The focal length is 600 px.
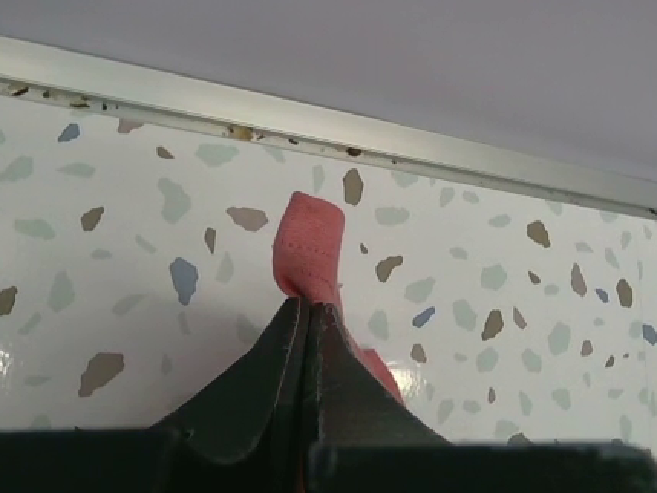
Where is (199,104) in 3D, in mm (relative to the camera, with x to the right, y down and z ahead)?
(-67, -74, 311)

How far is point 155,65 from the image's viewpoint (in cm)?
30.5

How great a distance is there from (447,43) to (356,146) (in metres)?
0.092

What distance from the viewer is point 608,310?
0.380m

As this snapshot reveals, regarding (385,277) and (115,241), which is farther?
(385,277)

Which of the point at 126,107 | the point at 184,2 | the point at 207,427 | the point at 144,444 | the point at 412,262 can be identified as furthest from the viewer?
the point at 412,262

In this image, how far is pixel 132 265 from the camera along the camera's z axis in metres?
0.273

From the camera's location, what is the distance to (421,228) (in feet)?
1.101

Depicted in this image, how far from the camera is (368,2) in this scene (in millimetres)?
240

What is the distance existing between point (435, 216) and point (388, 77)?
8.5 cm

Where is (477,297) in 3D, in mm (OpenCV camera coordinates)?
(85, 29, 342)

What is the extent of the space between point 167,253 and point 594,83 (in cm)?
22.8

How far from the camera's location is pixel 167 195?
0.284m

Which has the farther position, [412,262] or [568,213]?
[568,213]

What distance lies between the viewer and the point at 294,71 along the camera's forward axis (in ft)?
1.000

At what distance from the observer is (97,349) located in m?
0.261

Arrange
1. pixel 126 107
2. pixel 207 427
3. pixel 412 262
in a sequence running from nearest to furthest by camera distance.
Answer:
pixel 207 427
pixel 126 107
pixel 412 262

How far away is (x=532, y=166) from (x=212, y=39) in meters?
0.223

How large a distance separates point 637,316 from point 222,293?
27.5 cm

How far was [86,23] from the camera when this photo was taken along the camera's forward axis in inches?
10.56

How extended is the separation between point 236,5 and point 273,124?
3.41 inches

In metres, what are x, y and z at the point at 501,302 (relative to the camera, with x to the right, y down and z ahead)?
(0.101, 0.032, 0.348)

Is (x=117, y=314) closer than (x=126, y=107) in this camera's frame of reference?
Yes
